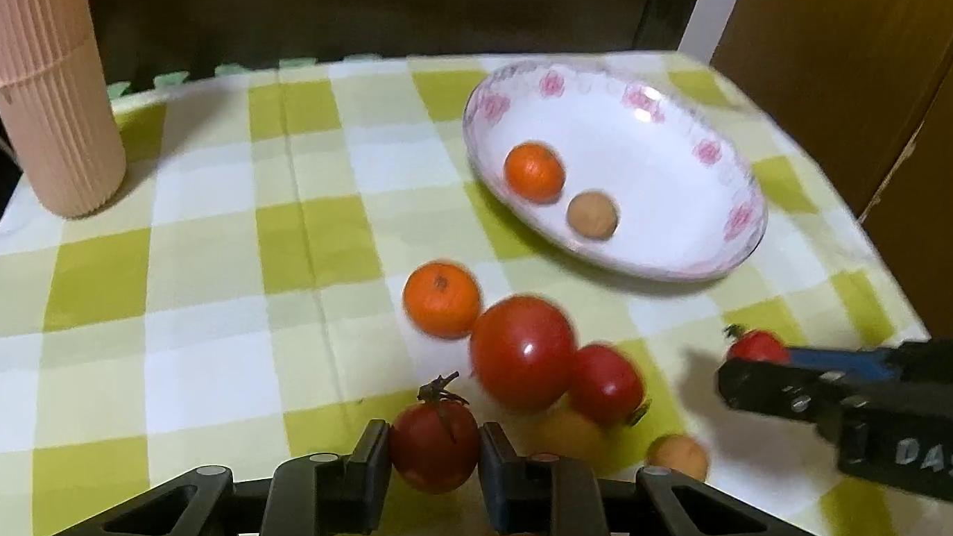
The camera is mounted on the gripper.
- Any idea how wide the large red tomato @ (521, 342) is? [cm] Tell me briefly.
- 4 centimeters, roughly.
